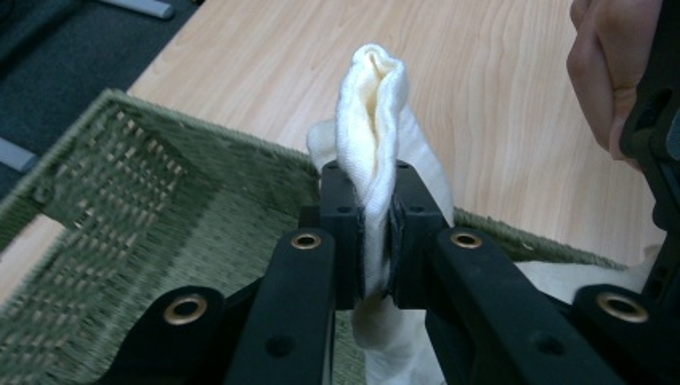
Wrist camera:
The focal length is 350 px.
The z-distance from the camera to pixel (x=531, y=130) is 13 in.
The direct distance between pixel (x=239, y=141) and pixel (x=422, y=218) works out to 6 in.
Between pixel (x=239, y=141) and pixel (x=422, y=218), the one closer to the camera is pixel (x=422, y=218).
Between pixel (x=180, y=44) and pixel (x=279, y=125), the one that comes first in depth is pixel (x=279, y=125).
